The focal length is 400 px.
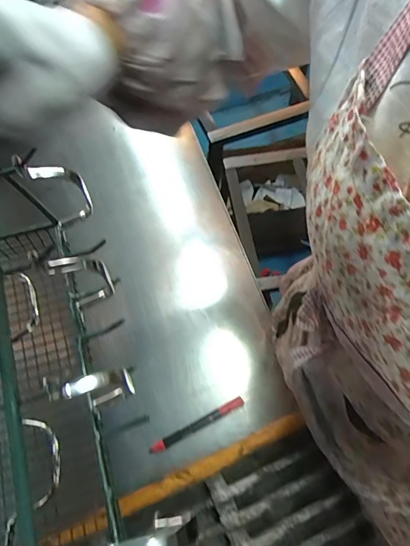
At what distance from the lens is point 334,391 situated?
37.8 centimetres

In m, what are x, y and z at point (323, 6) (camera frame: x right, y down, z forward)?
(0.071, -0.160, 0.242)

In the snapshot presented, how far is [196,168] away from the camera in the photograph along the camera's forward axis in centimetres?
76.1

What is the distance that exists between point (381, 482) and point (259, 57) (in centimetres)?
38.9

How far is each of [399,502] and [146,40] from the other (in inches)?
16.89

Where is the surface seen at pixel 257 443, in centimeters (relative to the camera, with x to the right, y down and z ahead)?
(7.1, 23.1, 54.7)

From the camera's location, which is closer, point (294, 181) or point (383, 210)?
point (383, 210)

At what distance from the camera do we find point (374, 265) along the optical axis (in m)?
0.199

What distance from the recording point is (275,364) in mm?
689

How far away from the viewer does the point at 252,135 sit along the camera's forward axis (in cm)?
90.4

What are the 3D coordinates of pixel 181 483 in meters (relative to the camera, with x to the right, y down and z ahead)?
(-0.030, 0.275, 0.527)

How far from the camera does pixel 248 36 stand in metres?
0.323

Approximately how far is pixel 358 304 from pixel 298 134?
31.58 inches

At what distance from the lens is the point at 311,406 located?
1.384 ft

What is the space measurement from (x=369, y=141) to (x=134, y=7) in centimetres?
17.2

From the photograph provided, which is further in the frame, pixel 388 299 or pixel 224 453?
pixel 224 453

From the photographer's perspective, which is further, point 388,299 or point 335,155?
point 335,155

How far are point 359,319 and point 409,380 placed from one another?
39mm

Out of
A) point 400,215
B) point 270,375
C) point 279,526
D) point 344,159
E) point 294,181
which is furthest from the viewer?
point 294,181

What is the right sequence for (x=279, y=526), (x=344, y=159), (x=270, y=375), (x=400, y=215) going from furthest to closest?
(x=270, y=375), (x=279, y=526), (x=344, y=159), (x=400, y=215)

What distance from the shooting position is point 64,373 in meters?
0.407

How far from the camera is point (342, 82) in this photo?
0.240 metres

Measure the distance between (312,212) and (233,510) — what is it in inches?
17.27
